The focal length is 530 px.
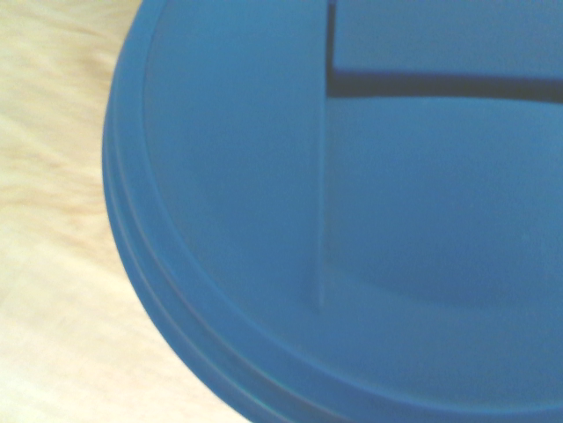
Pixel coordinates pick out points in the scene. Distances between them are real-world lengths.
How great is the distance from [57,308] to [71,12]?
0.699 feet

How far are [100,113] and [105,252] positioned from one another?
0.100 meters

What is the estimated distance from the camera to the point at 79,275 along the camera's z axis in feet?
1.170

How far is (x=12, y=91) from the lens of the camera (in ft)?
1.233

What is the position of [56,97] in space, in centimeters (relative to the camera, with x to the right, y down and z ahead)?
(-15.9, -7.7, 38.0)

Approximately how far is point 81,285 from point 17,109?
131 mm

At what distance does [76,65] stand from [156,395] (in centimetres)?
23.6

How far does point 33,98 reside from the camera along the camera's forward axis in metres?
0.377

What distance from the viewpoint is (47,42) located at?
38.7 centimetres

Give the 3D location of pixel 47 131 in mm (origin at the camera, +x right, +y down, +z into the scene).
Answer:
(-163, -52, 374)

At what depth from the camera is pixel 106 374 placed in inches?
13.58

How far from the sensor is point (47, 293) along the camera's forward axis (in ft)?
1.151

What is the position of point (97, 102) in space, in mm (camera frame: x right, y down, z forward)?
(-132, -74, 384)

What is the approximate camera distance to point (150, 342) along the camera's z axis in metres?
0.354

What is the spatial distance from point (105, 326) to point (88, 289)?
2.7 cm

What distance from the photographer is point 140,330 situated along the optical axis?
0.354 metres

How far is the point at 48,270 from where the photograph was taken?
35.4cm

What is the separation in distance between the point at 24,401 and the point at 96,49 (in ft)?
0.799
